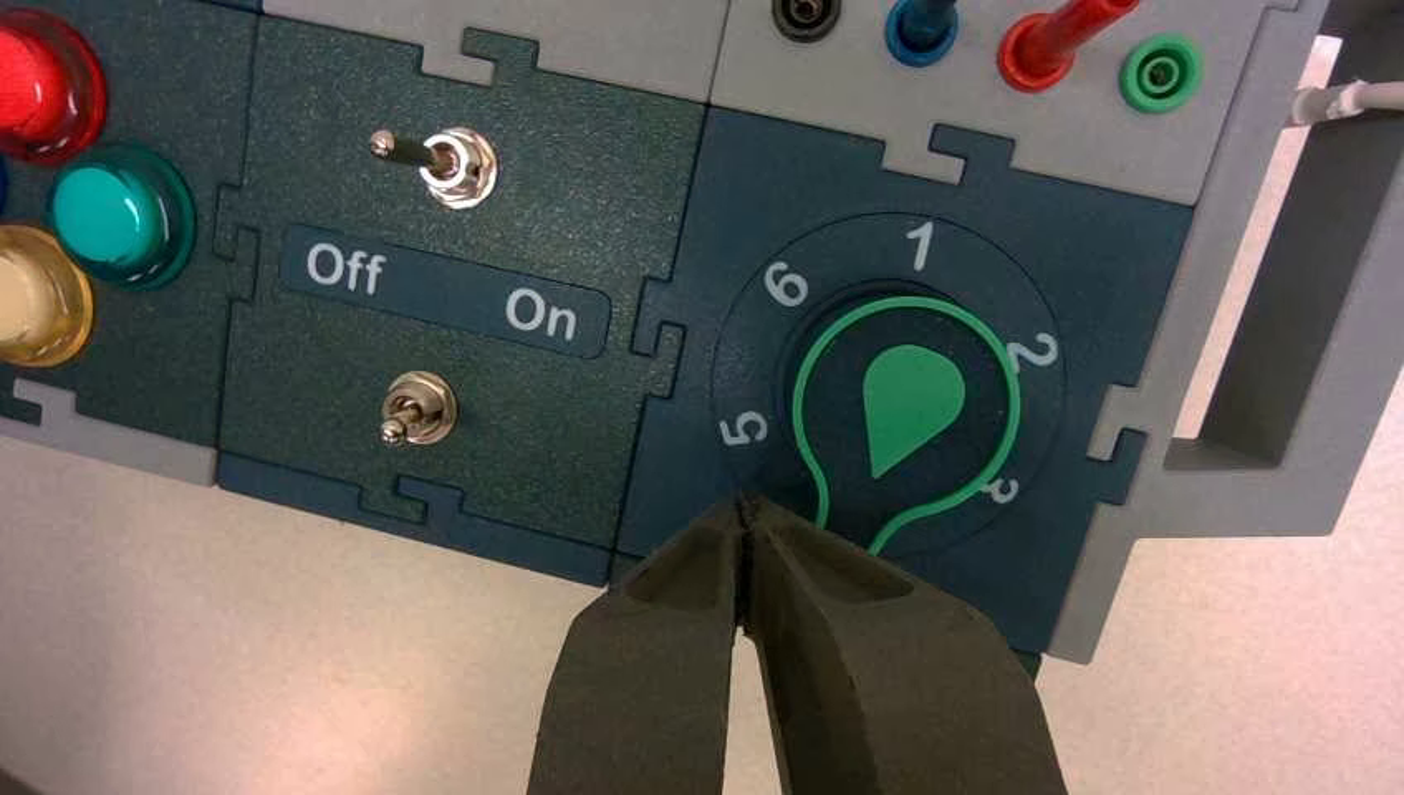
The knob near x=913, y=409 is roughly 4.1 cm across.
